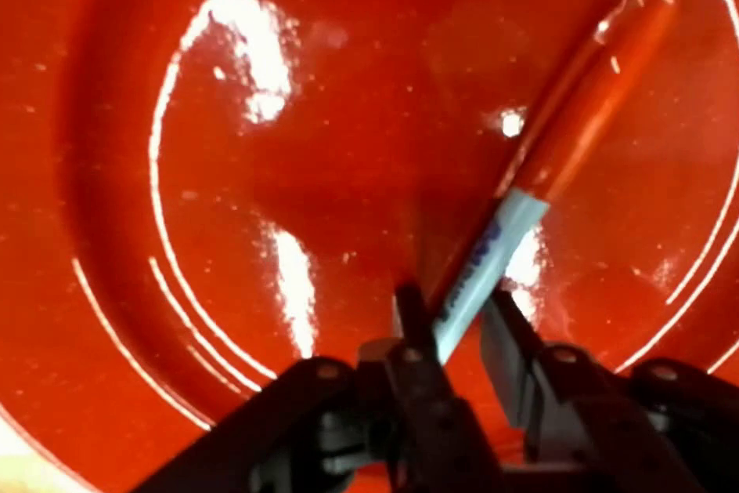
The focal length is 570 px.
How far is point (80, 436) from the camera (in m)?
0.16
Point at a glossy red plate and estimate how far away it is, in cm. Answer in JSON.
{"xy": [174, 163], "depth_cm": 14.3}
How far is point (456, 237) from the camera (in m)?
0.16
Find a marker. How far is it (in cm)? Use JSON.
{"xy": [599, 77], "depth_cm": 13.7}
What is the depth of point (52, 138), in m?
0.13
